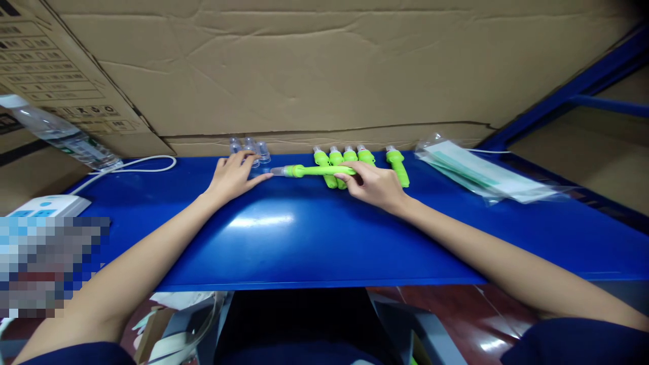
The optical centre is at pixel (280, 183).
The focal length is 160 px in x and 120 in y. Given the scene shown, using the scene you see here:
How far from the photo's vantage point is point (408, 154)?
45.1 centimetres

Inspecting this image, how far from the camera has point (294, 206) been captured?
12.86 inches

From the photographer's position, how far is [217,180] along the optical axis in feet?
0.99

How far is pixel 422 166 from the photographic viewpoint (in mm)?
422

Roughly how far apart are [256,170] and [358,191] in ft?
1.00

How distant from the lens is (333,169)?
0.945 ft

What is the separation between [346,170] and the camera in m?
0.27

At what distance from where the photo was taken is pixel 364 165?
255mm

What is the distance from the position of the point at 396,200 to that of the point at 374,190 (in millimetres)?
41

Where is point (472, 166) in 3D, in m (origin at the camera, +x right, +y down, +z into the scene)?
(0.438, -0.052, 0.366)

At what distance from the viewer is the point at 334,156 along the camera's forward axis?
0.41m

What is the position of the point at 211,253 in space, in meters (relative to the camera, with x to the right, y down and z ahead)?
(-0.107, 0.147, 0.255)

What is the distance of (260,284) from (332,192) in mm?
251

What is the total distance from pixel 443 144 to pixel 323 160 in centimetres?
31.7

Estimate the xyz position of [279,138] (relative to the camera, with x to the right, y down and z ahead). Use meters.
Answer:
(0.000, -0.159, 0.433)

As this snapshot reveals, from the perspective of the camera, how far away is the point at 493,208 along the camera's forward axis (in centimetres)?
31.4

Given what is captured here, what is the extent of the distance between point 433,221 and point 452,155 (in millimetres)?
297

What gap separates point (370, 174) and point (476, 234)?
0.18 m
